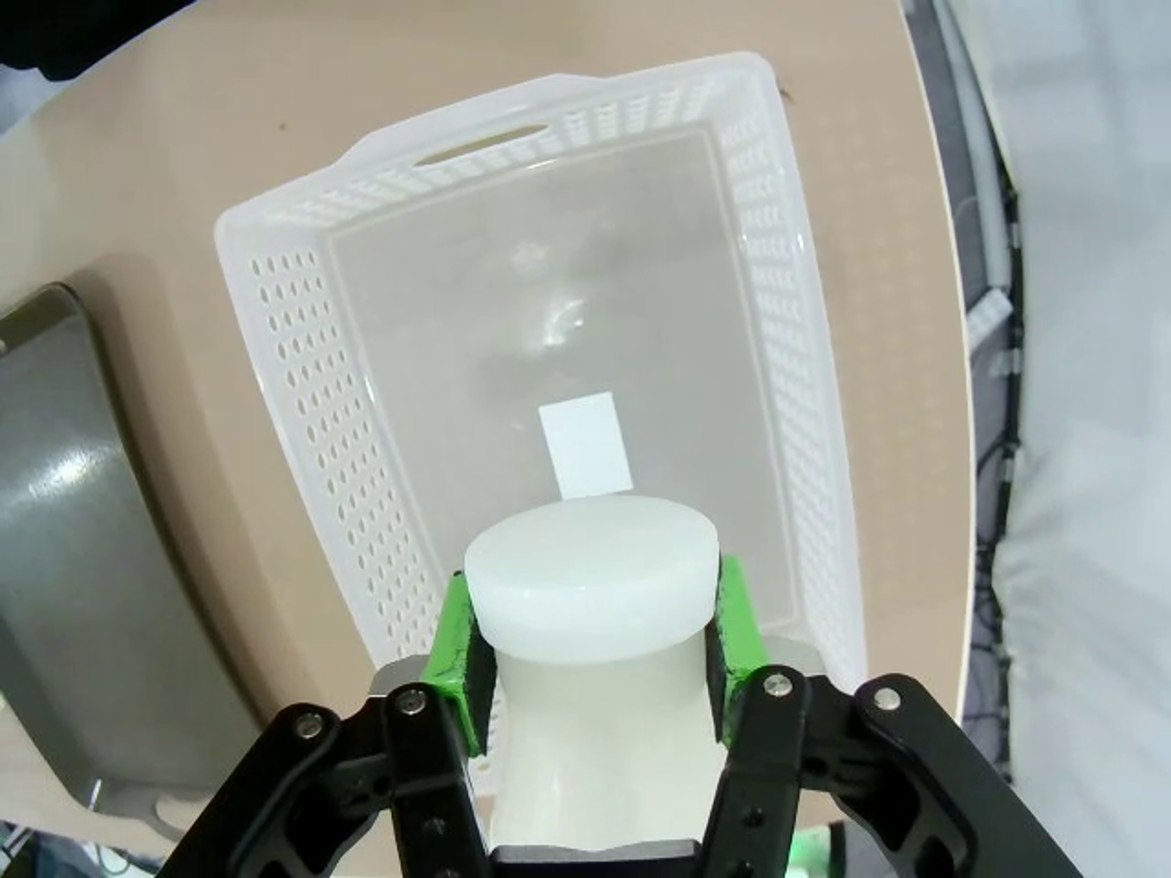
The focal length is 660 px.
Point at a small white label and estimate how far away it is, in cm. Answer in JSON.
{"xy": [586, 445], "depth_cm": 32.2}
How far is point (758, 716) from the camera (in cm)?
9.8
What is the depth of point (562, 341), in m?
0.31
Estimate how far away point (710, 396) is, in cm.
31.3
